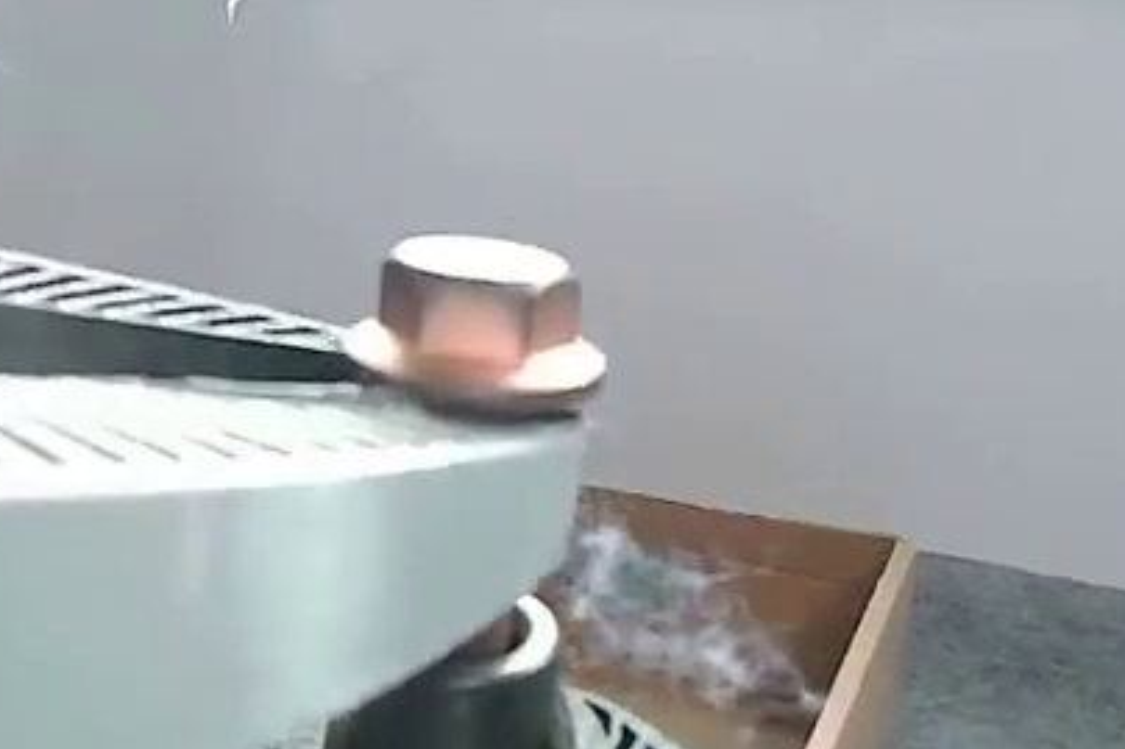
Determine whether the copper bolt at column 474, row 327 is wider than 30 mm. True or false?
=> false
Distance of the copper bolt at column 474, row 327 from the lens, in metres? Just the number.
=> 0.092
